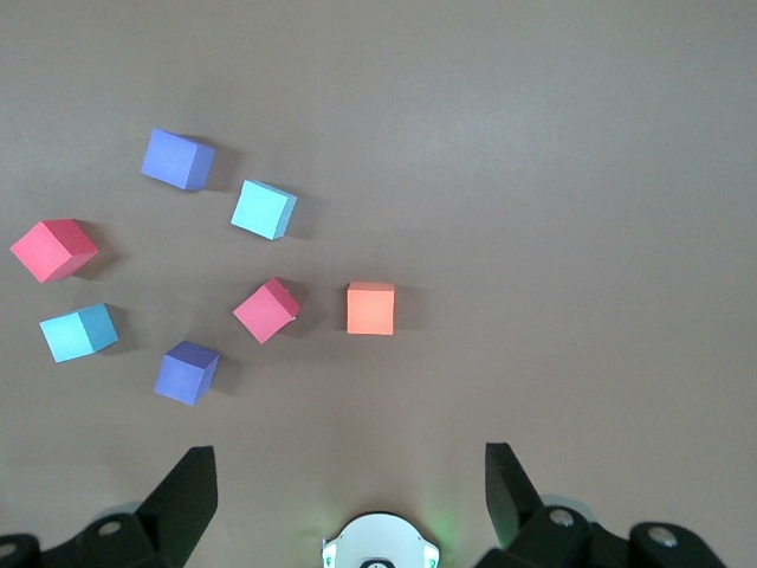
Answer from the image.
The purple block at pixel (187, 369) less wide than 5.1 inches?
Yes.
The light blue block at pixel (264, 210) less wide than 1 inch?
No.
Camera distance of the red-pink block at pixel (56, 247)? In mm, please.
About 600 millimeters.
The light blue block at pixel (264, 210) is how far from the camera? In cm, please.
About 58.4 centimeters.
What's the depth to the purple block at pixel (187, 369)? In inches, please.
About 24.9 inches.
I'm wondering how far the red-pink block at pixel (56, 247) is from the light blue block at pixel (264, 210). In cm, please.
About 28.5 centimeters.
